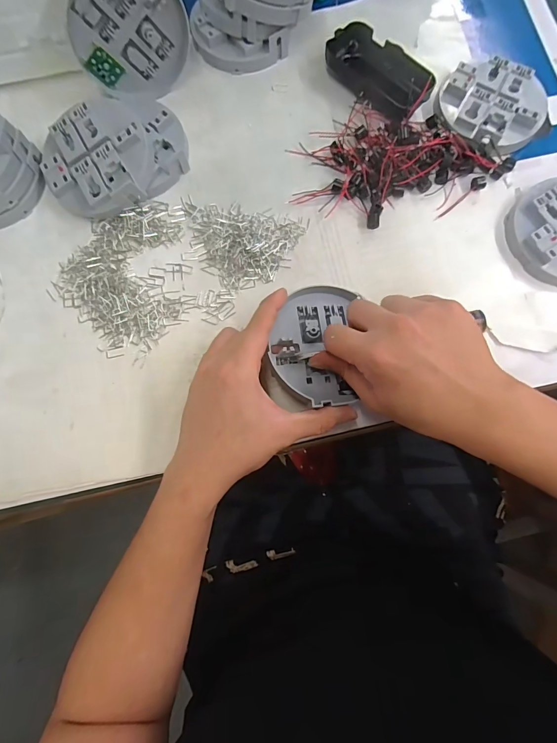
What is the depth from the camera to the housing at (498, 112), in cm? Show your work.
Opposite edges: (450, 73), (541, 130)
True size across the line of sight ≈ 10.6 cm
Size in pixels = √((541 − 450)² + (130 − 73)²) = 107 px
Focal length ≈ 370 px
Distance = focal length × true size / size in pixels = 370 × 10.6 / 107 = 36.7 cm
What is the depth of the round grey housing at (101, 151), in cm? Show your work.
Opposite edges: (95, 99), (95, 219)
True size across the line of sight ≈ 11.0 cm
Size in pixels = 219 − 99 = 120 px
Distance = focal length × true size / size in pixels = 370 × 11.0 / 120 = 33.9 cm
